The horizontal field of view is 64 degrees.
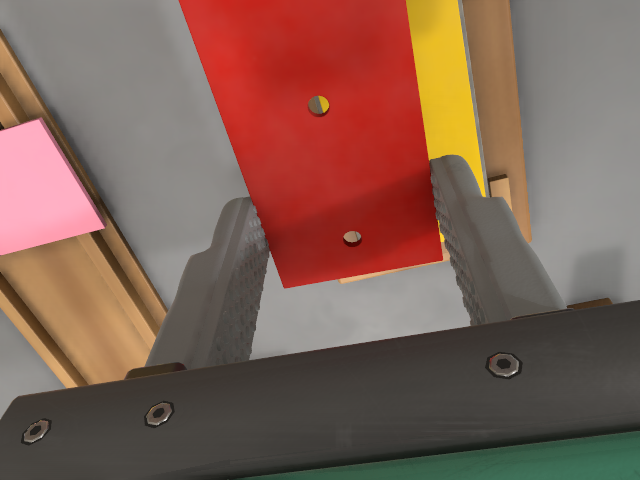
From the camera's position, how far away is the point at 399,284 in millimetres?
271

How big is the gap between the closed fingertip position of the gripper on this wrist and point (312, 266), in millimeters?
24

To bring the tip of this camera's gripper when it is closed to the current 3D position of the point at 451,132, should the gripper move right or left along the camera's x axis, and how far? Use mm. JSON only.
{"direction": "right", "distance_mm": 43}

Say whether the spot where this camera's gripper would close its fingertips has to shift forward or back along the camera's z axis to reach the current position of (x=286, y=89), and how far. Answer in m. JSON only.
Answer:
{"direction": "back", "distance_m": 0.025}

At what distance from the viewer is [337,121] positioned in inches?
5.65

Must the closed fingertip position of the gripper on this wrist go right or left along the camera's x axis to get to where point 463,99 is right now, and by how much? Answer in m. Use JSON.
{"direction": "right", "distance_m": 0.046}

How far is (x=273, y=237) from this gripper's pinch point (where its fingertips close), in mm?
26

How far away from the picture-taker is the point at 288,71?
136 millimetres

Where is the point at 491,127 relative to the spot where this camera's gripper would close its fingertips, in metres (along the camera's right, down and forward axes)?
(0.062, -0.034, 0.044)

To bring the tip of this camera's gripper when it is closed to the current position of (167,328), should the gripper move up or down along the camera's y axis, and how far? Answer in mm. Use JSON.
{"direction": "down", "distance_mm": 31}

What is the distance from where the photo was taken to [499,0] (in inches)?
7.20

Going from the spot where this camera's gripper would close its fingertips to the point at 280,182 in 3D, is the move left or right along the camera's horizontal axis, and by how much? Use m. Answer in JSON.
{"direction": "left", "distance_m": 0.020}

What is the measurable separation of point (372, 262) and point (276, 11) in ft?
0.269

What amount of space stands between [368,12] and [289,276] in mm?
86

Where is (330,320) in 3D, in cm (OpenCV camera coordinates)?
(0.6, 4.5, 28.6)

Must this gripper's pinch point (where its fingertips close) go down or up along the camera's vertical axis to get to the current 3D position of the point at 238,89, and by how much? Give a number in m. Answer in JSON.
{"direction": "up", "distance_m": 0.030}

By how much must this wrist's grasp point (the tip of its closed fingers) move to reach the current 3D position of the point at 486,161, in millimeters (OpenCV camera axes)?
(62, -22, 52)

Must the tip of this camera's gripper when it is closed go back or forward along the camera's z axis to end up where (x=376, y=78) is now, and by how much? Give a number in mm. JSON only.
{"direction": "back", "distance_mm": 27}

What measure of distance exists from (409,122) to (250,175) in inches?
1.93

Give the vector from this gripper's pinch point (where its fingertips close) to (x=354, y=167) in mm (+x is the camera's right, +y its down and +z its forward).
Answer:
(2, -10, -13)
